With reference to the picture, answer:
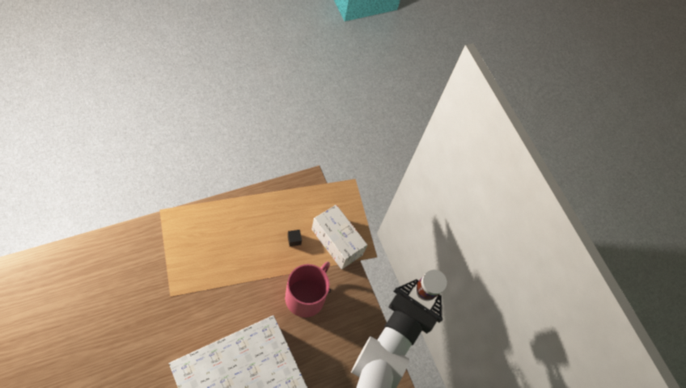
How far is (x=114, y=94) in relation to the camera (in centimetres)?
236.5

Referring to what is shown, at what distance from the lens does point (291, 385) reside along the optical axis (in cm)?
118.7

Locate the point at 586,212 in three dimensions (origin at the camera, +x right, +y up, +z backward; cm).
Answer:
(99.4, -7.4, -240.6)

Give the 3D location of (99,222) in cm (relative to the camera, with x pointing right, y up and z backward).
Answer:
(-87.5, -10.3, -211.8)

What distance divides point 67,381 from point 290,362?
459 mm

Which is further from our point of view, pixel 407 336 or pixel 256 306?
pixel 256 306

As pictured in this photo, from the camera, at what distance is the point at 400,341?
1181mm

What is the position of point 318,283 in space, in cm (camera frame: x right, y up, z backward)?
(-5.7, -20.5, -135.2)

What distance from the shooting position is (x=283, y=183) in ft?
4.840

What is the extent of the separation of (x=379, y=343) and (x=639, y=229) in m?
1.667

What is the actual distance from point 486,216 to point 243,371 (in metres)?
0.666

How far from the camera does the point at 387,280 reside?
2162mm

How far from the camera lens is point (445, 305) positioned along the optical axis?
1.817 meters

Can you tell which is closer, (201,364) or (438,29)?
(201,364)

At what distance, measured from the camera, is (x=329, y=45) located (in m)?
2.619

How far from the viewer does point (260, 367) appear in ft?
3.920

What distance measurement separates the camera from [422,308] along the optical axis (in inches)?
48.47

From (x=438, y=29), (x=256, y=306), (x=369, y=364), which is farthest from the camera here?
(x=438, y=29)

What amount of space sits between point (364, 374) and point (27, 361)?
69.6 cm

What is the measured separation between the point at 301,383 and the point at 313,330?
0.499 ft

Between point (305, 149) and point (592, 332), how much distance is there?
1.440 meters

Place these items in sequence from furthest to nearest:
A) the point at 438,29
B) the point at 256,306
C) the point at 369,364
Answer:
the point at 438,29 > the point at 256,306 > the point at 369,364

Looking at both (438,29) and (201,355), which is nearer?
(201,355)
